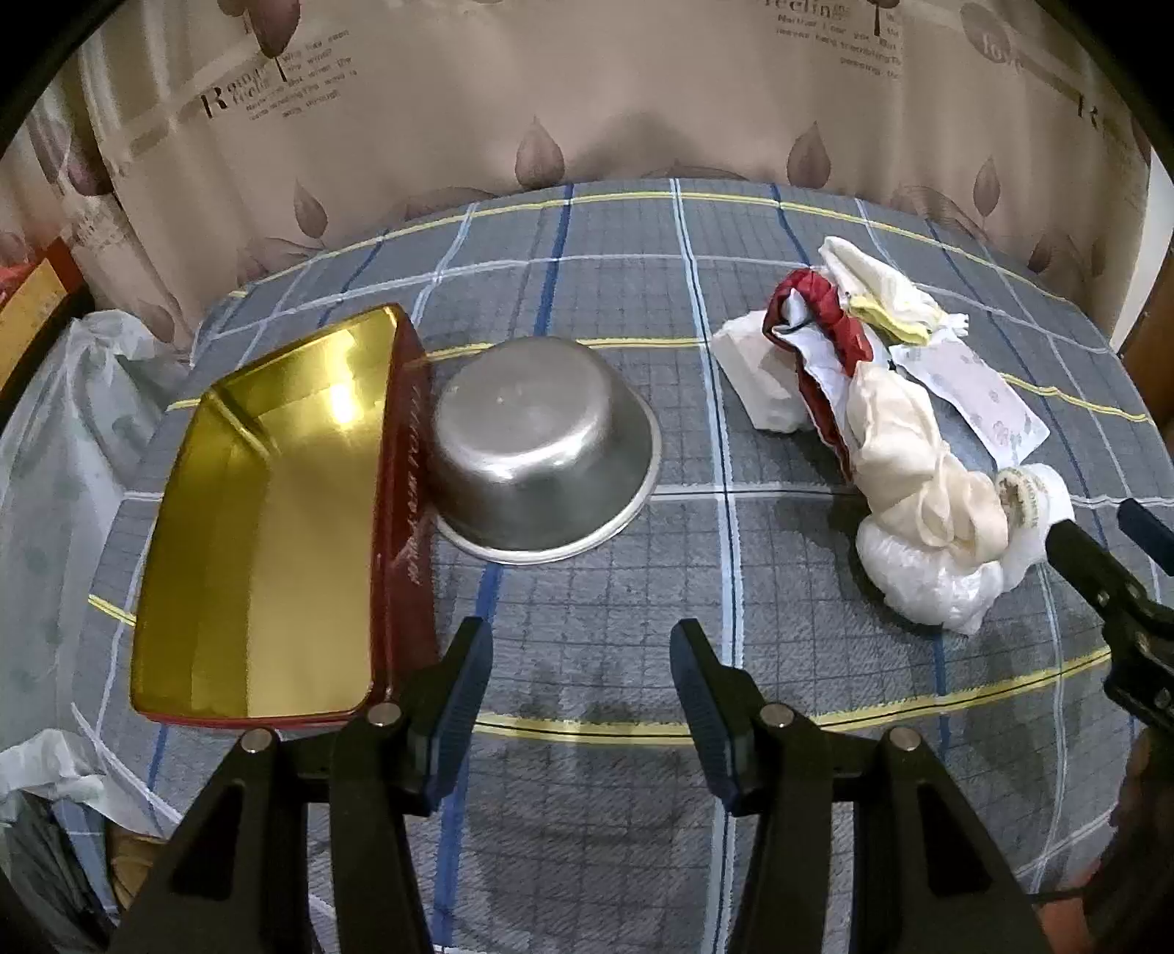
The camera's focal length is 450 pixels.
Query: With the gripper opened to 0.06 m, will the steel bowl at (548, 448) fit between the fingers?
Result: no
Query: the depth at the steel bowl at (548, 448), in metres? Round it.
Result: 0.18 m
